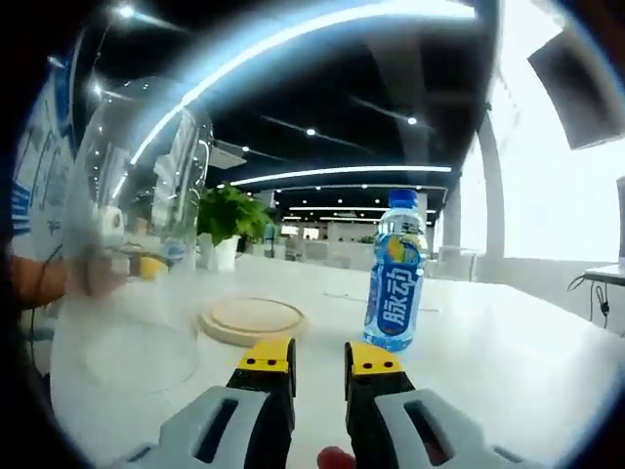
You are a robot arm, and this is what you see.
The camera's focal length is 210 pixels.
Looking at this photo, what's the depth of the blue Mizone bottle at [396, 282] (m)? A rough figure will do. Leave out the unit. 0.2
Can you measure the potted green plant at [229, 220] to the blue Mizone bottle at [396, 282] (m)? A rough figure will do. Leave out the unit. 0.6
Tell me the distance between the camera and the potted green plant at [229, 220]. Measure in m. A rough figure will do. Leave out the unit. 0.6
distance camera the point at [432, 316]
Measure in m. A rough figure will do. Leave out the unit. 0.4
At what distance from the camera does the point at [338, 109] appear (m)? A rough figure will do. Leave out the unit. 2.6
